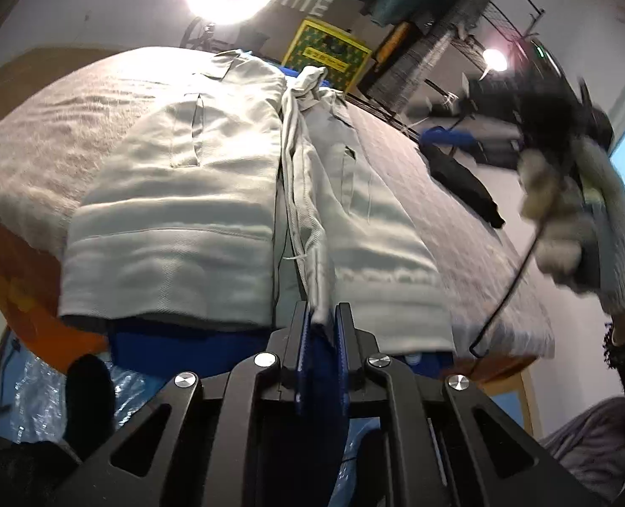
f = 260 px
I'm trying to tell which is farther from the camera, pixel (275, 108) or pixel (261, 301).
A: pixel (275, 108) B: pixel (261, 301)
A
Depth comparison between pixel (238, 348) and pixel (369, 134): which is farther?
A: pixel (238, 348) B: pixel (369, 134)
B
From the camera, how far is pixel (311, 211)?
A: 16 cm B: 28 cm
A
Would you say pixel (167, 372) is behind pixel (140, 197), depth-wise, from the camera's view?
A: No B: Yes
A
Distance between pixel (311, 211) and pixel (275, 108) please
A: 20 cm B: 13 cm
A
